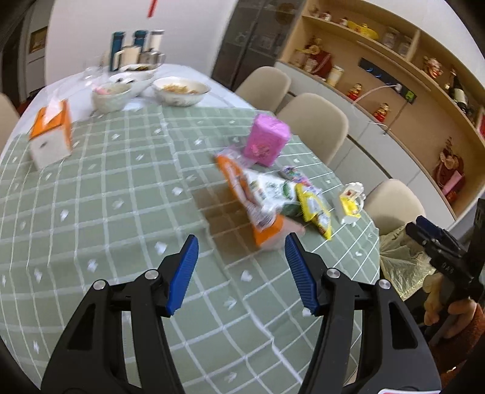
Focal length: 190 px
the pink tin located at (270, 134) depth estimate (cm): 35.3
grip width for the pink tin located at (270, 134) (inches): 2.9
